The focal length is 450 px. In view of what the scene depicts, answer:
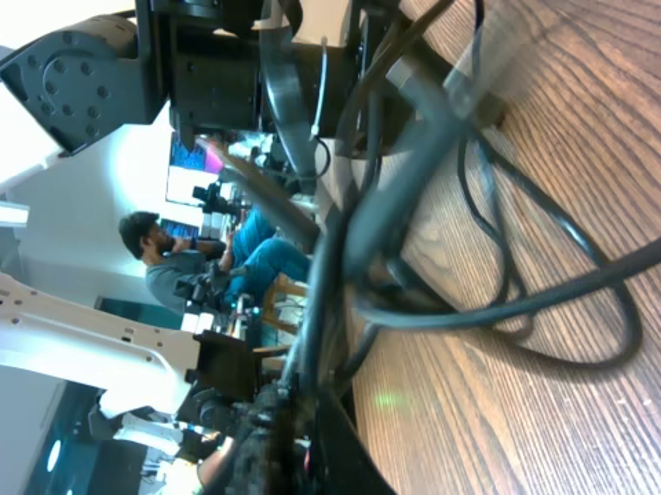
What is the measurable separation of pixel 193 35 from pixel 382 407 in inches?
12.47

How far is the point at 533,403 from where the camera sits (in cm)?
22.5

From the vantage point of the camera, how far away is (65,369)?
36.7cm

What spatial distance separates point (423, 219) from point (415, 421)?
0.16 m

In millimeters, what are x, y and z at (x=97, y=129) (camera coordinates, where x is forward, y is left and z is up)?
(245, 132, 67)

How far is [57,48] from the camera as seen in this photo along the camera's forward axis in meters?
0.22

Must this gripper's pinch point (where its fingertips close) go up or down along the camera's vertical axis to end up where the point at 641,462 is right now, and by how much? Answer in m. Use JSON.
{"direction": "down", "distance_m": 0.046}

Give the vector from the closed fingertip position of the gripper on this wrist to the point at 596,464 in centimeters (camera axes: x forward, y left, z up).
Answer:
(9.2, -11.4, -5.5)

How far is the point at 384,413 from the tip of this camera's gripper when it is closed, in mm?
306

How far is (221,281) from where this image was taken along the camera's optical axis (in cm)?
181.5

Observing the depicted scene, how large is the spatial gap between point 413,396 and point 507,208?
15.6 cm

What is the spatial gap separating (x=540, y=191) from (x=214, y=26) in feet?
0.66

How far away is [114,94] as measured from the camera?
234mm

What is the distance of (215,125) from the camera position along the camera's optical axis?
0.27 meters

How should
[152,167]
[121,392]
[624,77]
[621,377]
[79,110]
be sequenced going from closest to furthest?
[621,377]
[624,77]
[79,110]
[121,392]
[152,167]

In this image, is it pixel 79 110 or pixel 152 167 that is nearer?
pixel 79 110

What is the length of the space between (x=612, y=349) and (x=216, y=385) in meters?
0.31

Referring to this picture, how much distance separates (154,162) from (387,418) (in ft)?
8.79

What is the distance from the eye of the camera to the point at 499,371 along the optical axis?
0.832 feet

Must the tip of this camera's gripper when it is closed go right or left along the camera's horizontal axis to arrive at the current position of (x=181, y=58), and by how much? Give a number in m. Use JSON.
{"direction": "left", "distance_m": 0.079}

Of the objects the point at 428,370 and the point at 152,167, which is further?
the point at 152,167

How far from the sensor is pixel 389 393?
379 mm

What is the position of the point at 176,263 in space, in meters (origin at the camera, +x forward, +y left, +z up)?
(1.927, 0.673, -0.069)

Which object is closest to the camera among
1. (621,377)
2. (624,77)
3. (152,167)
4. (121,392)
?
(621,377)

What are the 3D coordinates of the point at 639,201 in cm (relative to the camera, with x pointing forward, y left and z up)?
(19.1, -12.9, 1.9)

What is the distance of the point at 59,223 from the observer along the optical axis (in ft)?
9.67

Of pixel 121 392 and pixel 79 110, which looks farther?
pixel 121 392
